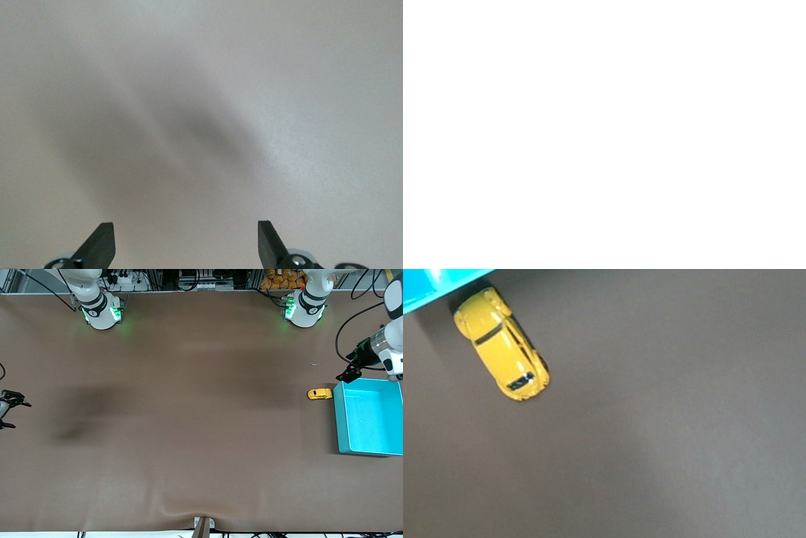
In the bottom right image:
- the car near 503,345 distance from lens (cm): 38.7
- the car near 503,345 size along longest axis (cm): 10.8
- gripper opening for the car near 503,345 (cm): 4.5
